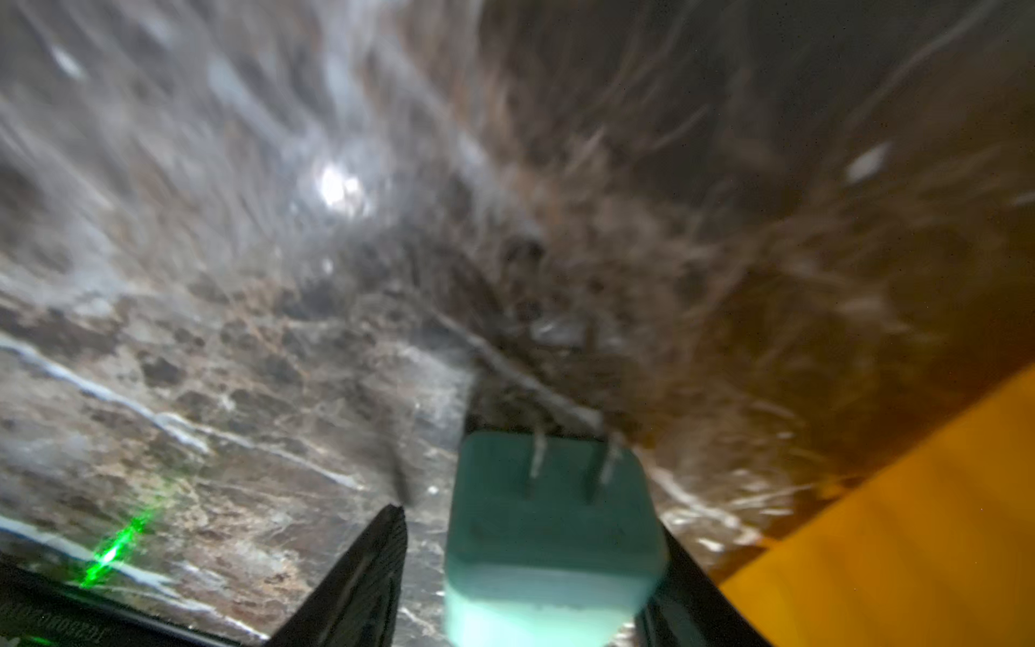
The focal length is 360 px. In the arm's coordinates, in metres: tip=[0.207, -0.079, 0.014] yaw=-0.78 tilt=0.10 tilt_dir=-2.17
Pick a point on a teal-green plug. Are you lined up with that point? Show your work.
Teal-green plug: pixel (551, 532)
Where the gripper would land: (510, 521)
Error right in the picture ≈ 0.007 m
Error up in the picture ≈ 0.024 m, ignoring height (the point only appears below the landing spot because of the viewpoint)
Picture right, in the arm's axes = (cos(yaw), sin(yaw)) = (cos(-0.78), sin(-0.78)) = (0.711, -0.703)
Picture up, in the arm's axes = (-sin(yaw), cos(yaw)) = (0.703, 0.711)
Move = error right × picture right + error up × picture up = 0.007 × (0.711, -0.703) + 0.024 × (0.703, 0.711) = (0.022, 0.012) m
Target = tip + move = (0.207, -0.079) + (0.022, 0.012) = (0.229, -0.067) m
Length of the move = √(0.022² + 0.012²) = 0.025 m
Lined up (within 0.02 m)? 0.025 ≥ 0.02, so no
